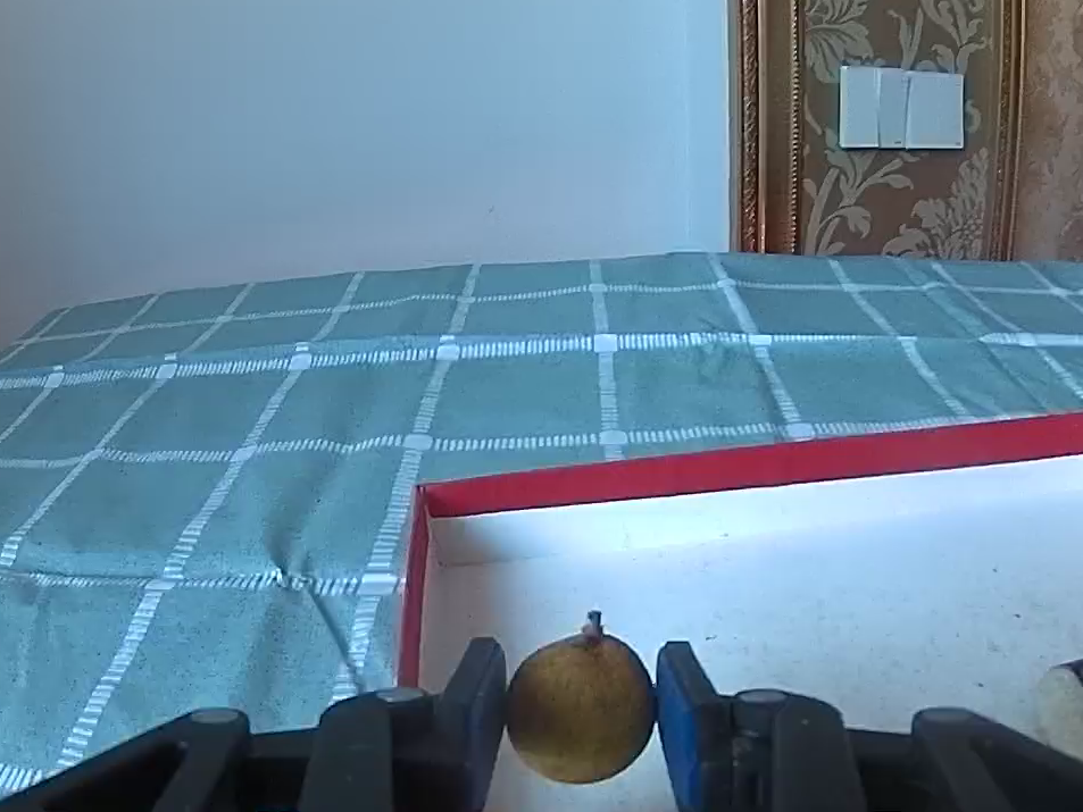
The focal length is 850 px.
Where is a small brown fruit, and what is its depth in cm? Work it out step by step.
Pixel: (582, 699)
Opposite edges: (519, 753), (642, 665)
Size in pixels = sqrt((642 - 519)^2 + (753 - 665)^2) = 151 px
True size ≈ 2.6 cm
Distance = focal length * true size / size in pixels = 850 * 2.6 / 151 = 14.6 cm
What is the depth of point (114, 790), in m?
0.08
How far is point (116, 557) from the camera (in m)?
0.32
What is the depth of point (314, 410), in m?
0.43
